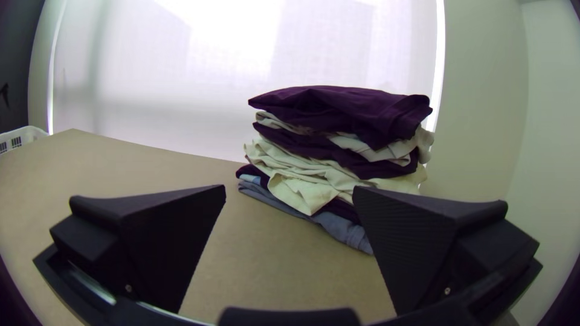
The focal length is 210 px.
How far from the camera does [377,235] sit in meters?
0.079

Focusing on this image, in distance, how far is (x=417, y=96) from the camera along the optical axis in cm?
28.5

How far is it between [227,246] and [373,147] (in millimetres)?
240

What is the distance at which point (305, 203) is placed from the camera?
324mm

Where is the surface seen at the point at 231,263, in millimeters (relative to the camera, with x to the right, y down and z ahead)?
(-73, 155, 216)

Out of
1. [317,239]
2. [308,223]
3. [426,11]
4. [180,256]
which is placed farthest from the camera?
[426,11]

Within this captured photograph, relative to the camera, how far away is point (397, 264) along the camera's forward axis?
0.061 m

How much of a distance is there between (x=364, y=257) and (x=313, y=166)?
0.549ft

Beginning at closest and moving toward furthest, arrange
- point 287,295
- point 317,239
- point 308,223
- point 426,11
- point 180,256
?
point 180,256 → point 287,295 → point 317,239 → point 308,223 → point 426,11

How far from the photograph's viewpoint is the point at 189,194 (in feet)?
0.237

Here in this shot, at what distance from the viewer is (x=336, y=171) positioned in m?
0.311

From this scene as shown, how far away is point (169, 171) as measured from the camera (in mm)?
427

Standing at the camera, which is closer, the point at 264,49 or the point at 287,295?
the point at 287,295

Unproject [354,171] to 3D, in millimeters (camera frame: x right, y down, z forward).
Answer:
(92, 48, 287)

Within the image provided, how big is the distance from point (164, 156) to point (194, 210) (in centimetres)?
53.8

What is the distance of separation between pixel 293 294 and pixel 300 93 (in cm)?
27.8

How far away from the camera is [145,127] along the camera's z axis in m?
0.590

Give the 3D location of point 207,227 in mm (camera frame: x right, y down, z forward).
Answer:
(-38, 41, 84)

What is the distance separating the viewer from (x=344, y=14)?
534mm

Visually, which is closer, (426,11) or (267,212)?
(267,212)

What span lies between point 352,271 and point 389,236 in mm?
209

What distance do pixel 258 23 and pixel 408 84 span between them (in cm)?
51.0

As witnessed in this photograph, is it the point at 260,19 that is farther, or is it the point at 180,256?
the point at 260,19
